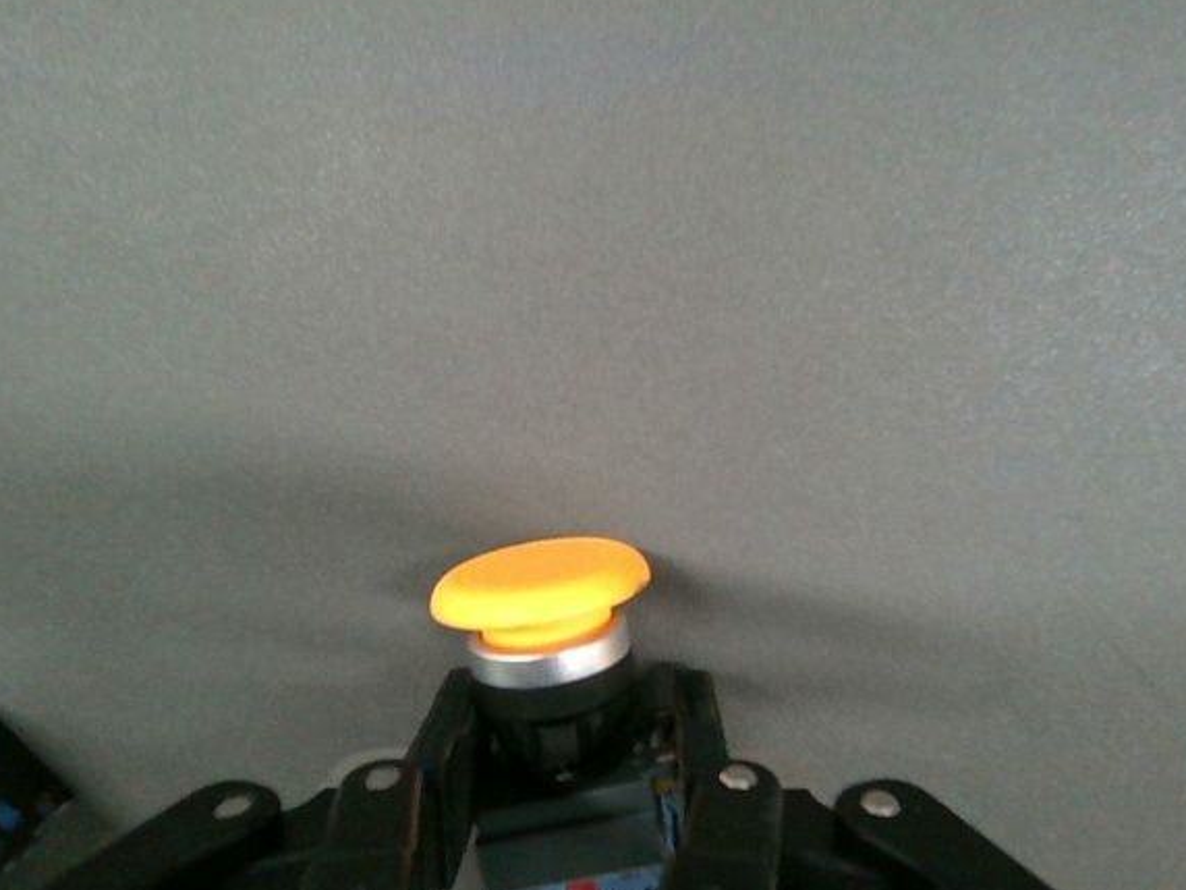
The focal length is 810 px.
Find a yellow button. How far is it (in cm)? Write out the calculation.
Pixel: (538, 596)
Edge pixels: (434, 616), (648, 577)
Apparent size = √((648 − 434)² + (616 − 577)²) = 218 px
True size ≈ 4.0 cm
Depth = focal length × true size ÷ apparent size = 810 × 4.0 ÷ 218 = 14.9 cm
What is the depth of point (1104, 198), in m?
0.158
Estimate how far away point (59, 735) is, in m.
0.168
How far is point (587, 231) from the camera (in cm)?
16.0
